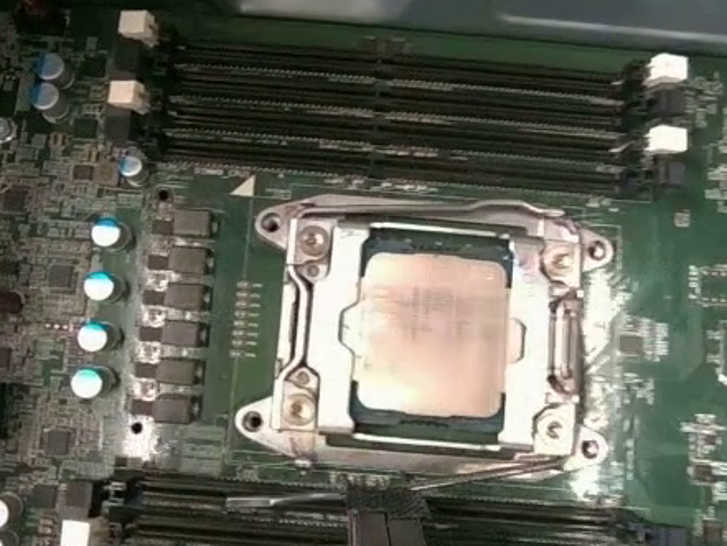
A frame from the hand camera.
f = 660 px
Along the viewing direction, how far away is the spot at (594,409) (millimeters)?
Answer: Maybe 189 millimeters.
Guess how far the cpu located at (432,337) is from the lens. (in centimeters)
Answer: 18.1 centimeters from the camera.
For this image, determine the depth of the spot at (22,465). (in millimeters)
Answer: I'd estimate 180 millimeters.
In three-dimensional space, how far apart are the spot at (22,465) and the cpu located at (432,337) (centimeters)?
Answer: Close to 12.0 centimeters.
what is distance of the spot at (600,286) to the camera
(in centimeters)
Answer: That's 19.3 centimeters.
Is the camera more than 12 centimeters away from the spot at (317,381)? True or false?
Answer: True.
